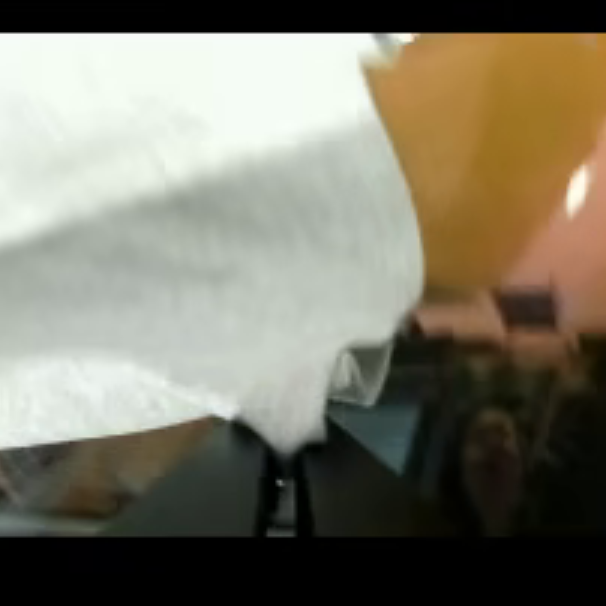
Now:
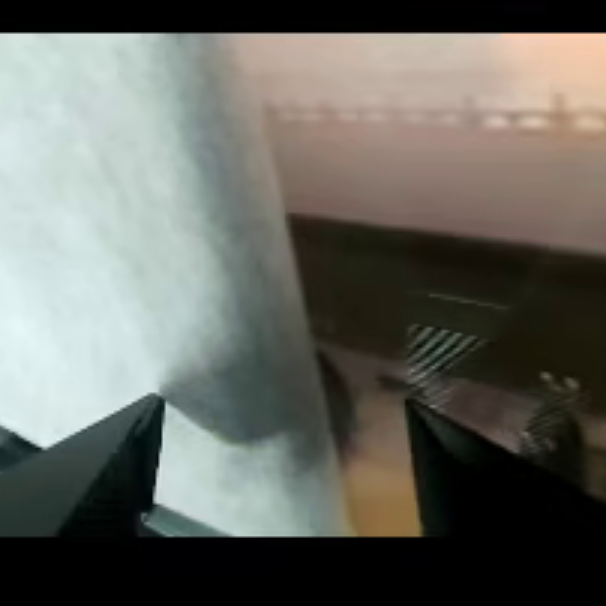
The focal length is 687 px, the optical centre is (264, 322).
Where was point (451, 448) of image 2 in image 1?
on the gripper
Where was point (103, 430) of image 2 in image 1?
on the gripper
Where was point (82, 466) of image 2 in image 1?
on the gripper
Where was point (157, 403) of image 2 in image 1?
on the gripper
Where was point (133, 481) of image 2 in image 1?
on the gripper
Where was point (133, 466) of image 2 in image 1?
on the gripper
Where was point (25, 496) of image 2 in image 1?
on the gripper
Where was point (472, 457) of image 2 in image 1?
on the gripper
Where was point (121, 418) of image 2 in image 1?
on the gripper
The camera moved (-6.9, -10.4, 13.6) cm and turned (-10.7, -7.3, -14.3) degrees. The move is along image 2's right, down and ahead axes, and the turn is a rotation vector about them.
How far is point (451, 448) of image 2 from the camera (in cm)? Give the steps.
Match in image 1: it moves with the camera, so can't triangulate
Depth ≈ 15.9 cm
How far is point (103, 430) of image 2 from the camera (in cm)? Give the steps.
Match in image 1: it moves with the camera, so can't triangulate
Depth ≈ 16.4 cm
